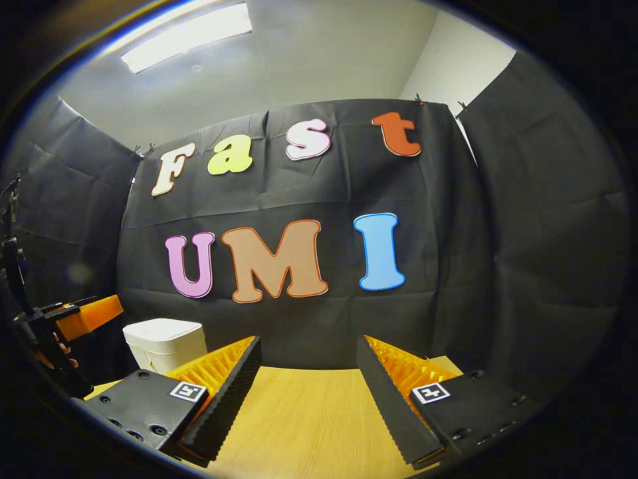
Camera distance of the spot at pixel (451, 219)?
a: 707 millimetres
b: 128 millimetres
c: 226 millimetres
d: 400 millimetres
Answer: a
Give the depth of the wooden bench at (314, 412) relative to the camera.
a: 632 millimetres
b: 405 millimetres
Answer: b
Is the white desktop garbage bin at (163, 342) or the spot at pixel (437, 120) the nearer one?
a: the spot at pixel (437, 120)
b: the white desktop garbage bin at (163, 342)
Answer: b
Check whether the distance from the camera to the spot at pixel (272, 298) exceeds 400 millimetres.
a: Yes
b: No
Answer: a
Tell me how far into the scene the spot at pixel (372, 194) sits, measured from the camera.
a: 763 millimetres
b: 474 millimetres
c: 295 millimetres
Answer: a
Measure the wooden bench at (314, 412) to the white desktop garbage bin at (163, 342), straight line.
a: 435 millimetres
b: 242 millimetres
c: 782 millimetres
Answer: a
